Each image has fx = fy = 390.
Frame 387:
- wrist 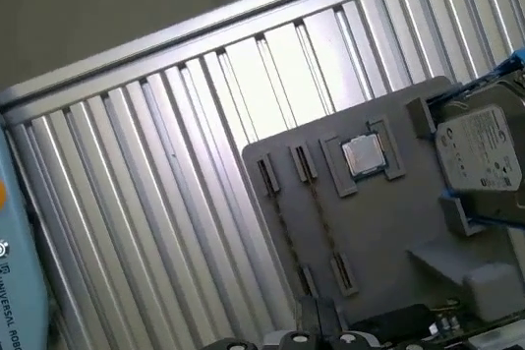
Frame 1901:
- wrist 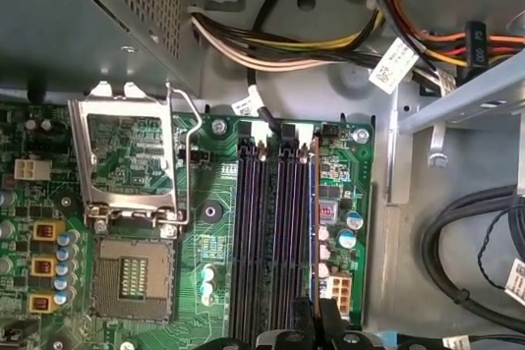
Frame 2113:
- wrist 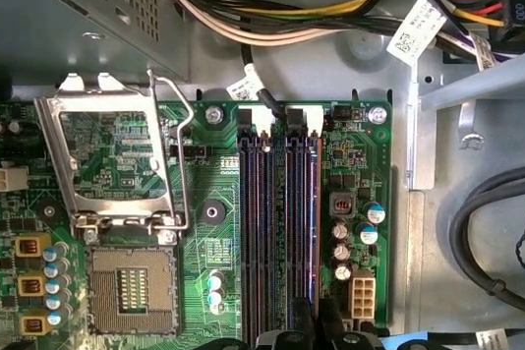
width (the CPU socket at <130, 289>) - 41 mm
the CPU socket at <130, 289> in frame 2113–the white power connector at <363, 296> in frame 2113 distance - 107 mm
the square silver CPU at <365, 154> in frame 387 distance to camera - 351 mm
